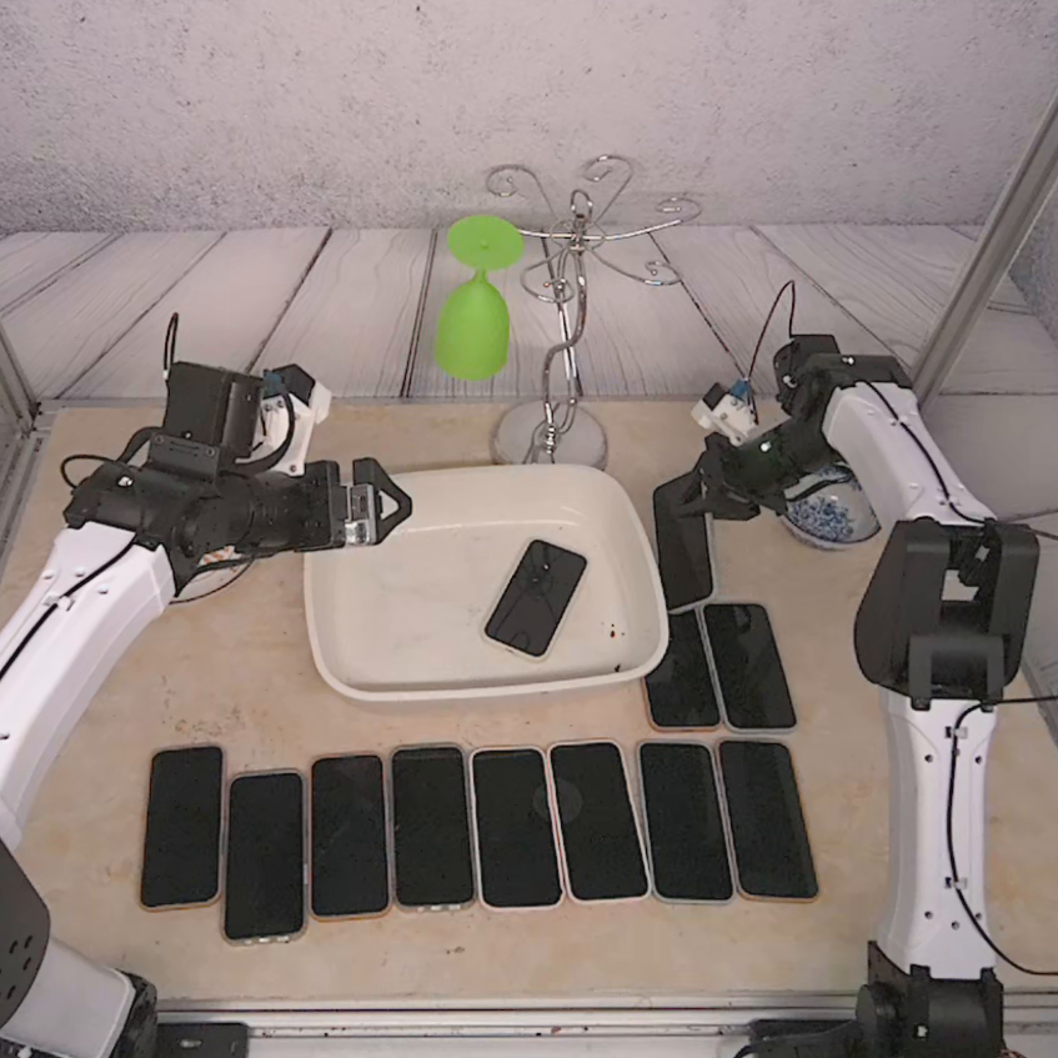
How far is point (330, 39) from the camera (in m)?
0.92
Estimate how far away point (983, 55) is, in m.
0.93
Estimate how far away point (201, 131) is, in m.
0.99
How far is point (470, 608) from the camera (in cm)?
103.0
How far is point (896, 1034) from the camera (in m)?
0.66
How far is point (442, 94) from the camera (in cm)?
96.2
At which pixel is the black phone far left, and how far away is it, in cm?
(265, 826), 87.8 cm
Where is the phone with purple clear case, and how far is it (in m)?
(184, 786), 0.901 m
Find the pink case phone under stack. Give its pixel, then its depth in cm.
(547, 571), 105.7 cm
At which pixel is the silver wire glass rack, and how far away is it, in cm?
(590, 221), 94.1 cm
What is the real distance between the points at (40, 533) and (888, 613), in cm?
90.7
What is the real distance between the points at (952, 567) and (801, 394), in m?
0.21
